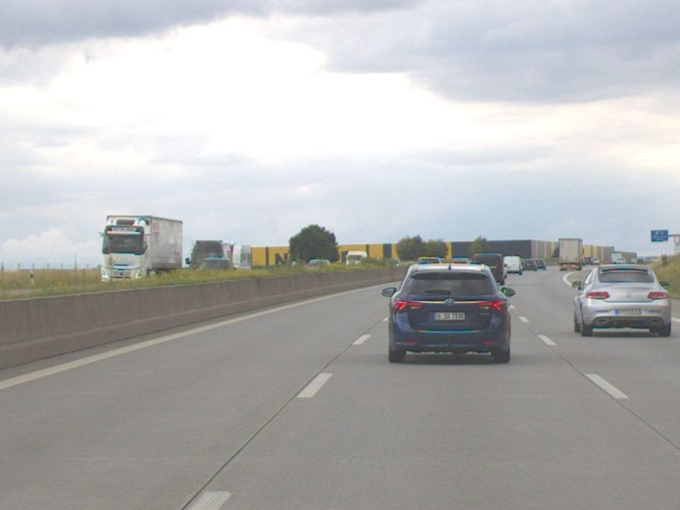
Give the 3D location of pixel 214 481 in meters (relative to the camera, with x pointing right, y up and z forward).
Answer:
(-0.84, -1.51, 17.77)

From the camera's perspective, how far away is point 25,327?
119 ft

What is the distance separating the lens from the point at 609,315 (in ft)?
166

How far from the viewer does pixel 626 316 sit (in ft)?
164

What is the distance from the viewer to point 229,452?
2022 cm

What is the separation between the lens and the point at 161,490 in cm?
1695

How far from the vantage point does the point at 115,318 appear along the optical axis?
45571mm

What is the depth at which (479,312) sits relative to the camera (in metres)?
36.1

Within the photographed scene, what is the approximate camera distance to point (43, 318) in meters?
38.0

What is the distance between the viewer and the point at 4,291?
36.7 metres
